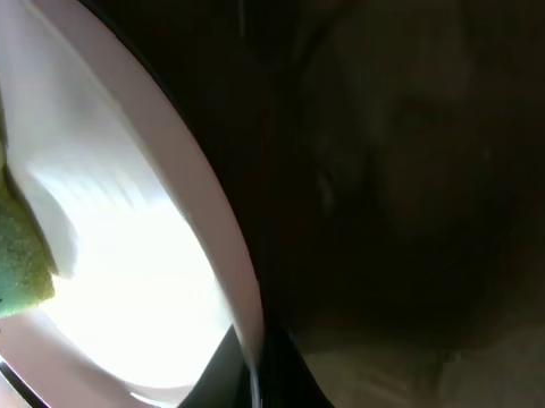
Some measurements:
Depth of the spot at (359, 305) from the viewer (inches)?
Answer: 3.7 in, roughly.
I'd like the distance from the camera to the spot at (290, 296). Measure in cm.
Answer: 10.3 cm or so.
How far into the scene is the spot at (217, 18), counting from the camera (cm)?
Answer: About 7.9 cm from the camera.
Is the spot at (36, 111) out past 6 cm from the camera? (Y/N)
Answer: Y
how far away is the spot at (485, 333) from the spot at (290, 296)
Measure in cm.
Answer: They're about 4.7 cm apart.
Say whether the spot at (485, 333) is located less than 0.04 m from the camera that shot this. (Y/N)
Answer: N
